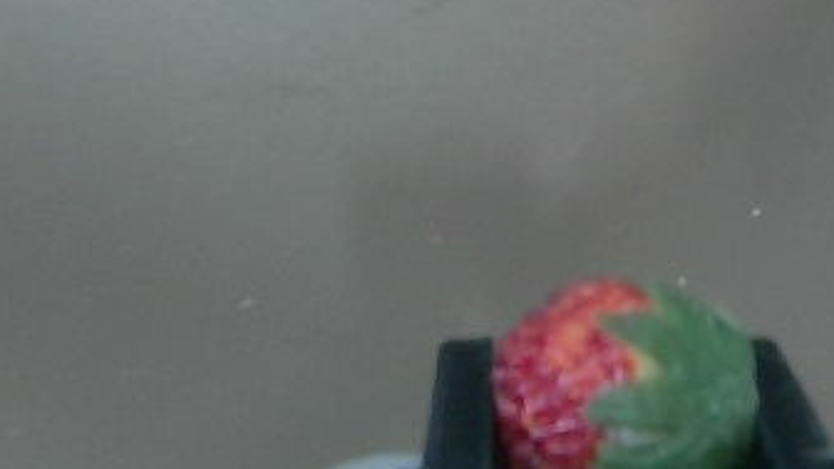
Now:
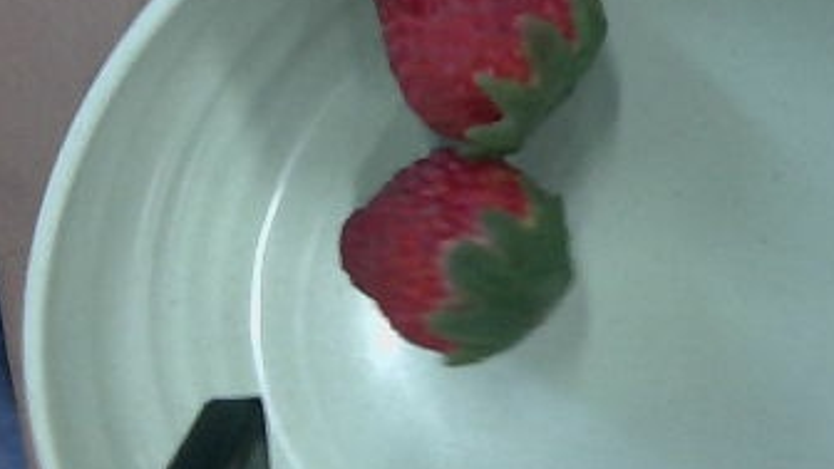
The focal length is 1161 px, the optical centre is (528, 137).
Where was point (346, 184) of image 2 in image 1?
out of view
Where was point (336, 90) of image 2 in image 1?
out of view
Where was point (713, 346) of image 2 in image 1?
out of view
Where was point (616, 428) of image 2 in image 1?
out of view
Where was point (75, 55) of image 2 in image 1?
out of view
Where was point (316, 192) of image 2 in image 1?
out of view
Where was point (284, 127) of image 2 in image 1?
out of view
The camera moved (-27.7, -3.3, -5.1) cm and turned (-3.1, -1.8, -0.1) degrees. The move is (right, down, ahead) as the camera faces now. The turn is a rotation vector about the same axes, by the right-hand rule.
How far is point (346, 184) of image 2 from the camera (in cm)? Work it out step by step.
In image 1: out of view, so can't triangulate
Estimated depth ≈ 19.0 cm
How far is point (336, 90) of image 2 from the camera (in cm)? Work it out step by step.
In image 1: out of view, so can't triangulate
Estimated depth ≈ 18.3 cm
